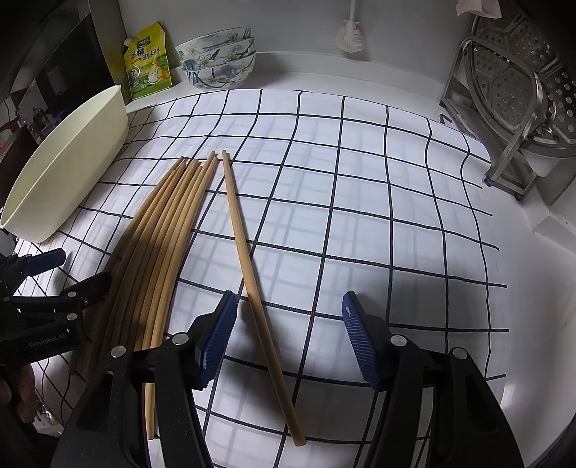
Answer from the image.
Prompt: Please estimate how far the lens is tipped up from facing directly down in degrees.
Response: 30

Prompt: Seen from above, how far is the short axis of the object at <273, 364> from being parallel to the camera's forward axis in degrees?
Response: 74

